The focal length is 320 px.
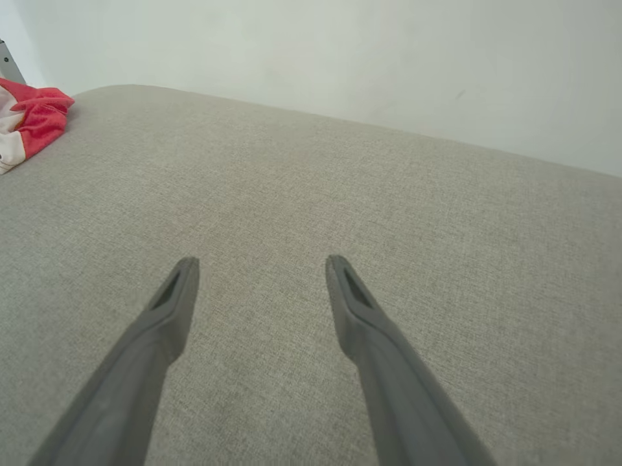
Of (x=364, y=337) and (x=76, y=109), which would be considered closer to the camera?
(x=364, y=337)

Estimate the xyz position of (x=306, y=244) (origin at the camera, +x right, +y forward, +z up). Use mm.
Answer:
(-3, 208, -8)

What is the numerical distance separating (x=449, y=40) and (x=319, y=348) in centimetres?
44.8

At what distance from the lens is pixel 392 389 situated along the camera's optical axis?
0.222 ft

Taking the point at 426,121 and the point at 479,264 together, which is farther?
the point at 426,121

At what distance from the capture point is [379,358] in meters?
0.075

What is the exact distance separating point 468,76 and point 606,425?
1.428 ft

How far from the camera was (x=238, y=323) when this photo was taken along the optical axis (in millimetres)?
167

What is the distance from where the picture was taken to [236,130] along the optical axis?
0.339m

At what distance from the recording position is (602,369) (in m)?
0.153

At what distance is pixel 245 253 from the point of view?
203mm

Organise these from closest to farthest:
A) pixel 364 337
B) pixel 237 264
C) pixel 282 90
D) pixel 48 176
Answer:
pixel 364 337 → pixel 237 264 → pixel 48 176 → pixel 282 90

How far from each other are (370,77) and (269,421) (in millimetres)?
501

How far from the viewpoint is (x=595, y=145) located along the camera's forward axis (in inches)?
17.06

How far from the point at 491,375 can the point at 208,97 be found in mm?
441

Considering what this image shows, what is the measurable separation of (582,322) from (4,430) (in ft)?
0.978

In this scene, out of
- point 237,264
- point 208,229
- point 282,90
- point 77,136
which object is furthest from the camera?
point 282,90

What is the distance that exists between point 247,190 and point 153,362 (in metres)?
0.193

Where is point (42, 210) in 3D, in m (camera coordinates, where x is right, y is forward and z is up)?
(-0.224, 0.242, 0.020)

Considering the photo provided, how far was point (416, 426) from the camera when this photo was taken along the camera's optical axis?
0.060 meters

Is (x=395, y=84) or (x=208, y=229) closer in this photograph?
(x=208, y=229)

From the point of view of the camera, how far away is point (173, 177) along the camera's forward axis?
0.267 meters

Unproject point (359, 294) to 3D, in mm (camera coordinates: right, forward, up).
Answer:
(14, 96, -18)
